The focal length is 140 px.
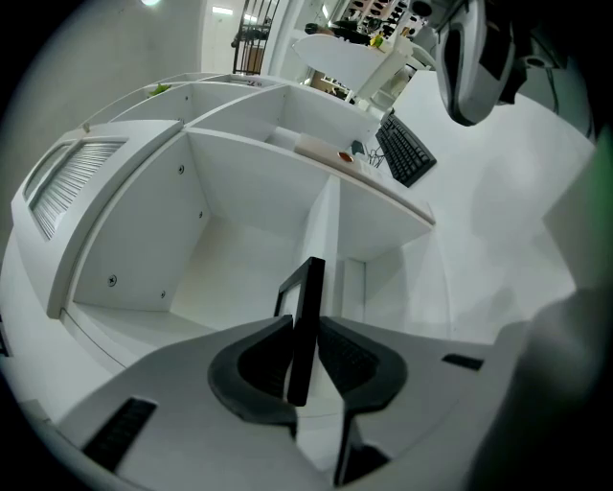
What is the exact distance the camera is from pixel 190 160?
18.3 cm

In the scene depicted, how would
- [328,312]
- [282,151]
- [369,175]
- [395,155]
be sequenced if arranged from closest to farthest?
[328,312] < [282,151] < [369,175] < [395,155]

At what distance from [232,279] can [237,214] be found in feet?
0.571

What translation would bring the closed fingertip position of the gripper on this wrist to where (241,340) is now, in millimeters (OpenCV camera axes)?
(-37, -9, -54)

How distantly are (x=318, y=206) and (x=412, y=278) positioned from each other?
0.258 m

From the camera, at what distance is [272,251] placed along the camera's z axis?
1.372ft

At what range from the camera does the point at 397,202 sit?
22.7 centimetres

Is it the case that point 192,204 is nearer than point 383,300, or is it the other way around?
point 192,204

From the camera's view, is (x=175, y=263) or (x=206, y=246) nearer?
(x=175, y=263)

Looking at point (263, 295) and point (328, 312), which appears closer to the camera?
point (328, 312)

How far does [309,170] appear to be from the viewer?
0.641ft

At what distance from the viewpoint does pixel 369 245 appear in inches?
13.89

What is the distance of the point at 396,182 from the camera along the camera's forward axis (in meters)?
0.245

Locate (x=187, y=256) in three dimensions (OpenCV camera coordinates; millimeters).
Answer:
(-265, 26, 270)

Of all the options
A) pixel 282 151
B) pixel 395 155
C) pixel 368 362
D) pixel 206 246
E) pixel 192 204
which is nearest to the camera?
pixel 368 362

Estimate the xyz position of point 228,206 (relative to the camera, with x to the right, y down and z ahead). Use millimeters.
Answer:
(-174, -87, 298)

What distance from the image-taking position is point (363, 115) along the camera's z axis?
571 mm

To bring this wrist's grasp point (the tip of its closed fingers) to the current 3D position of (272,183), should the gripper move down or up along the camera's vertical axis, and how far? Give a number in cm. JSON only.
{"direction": "up", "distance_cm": 15.6}

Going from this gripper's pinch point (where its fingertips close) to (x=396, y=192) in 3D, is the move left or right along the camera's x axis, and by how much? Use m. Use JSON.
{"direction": "right", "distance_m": 0.156}

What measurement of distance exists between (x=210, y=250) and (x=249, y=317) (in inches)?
8.32

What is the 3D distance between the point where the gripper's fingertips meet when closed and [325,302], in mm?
15

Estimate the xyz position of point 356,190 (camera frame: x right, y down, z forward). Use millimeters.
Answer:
(80, -86, 211)

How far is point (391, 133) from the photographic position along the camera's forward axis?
0.439m

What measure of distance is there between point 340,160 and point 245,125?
35.9cm

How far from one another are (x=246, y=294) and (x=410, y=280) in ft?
1.314

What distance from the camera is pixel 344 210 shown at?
25.5 cm

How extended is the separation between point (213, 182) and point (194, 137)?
92 mm
